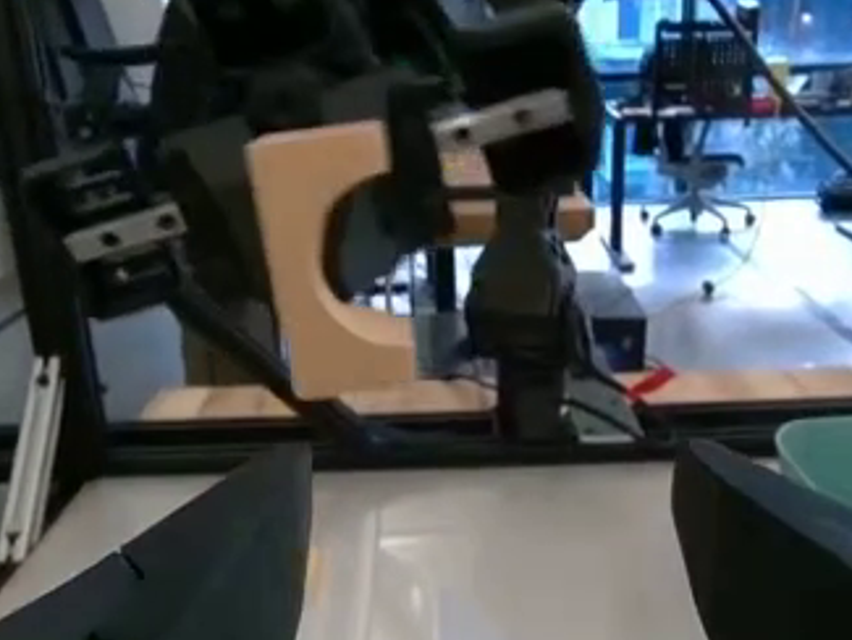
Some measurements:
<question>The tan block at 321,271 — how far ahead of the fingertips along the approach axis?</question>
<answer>106 mm.</answer>
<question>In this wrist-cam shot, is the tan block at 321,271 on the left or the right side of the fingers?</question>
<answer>Left.</answer>
